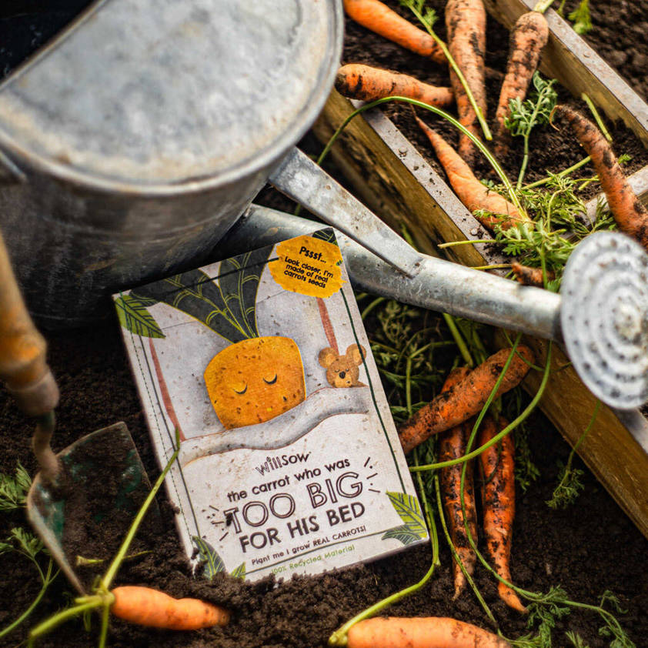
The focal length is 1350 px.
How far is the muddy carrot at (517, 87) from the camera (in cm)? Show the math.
Edges: (540, 13), (495, 153)
Actual size: about 7.2 cm
Apparent size = sqrt((540 - 495)^2 + (153 - 13)^2) = 147 px
Distance from the camera = focal length * actual size / apparent size = 1350 * 7.2 / 147 = 66.1 cm
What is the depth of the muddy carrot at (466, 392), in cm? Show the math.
Edges: (401, 444), (531, 351)
Actual size: about 7.4 cm
Apparent size = sqrt((531 - 401)^2 + (444 - 351)^2) = 160 px
Distance from the camera = focal length * actual size / apparent size = 1350 * 7.4 / 160 = 62.4 cm
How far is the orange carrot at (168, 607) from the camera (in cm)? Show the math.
Edges: (112, 593), (227, 620)
Actual size: about 5.0 cm
Apparent size = sqrt((227 - 112)^2 + (620 - 593)^2) = 118 px
Distance from the camera = focal length * actual size / apparent size = 1350 * 5.0 / 118 = 57.2 cm
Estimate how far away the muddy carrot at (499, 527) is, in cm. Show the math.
Edges: (493, 419), (507, 604)
Actual size: about 8.6 cm
Apparent size = sqrt((507 - 493)^2 + (604 - 419)^2) = 186 px
Distance from the camera = focal length * actual size / apparent size = 1350 * 8.6 / 186 = 62.4 cm
